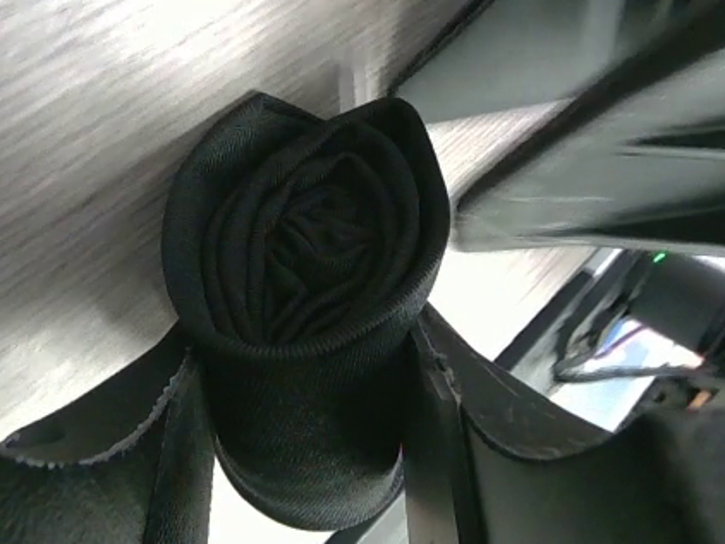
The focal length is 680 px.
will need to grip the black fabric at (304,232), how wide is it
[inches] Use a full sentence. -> The breadth of the black fabric at (304,232) is about 1.6 in.
